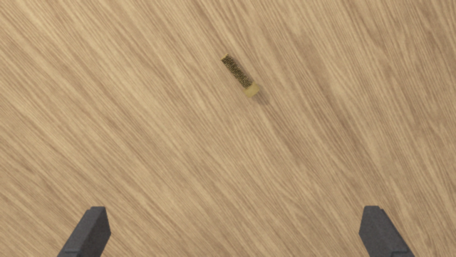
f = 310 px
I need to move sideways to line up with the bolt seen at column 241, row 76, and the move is 0.8 cm to the right.
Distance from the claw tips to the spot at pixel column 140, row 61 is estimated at 23.6 cm.
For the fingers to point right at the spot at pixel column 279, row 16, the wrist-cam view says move up.
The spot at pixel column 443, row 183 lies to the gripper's right.
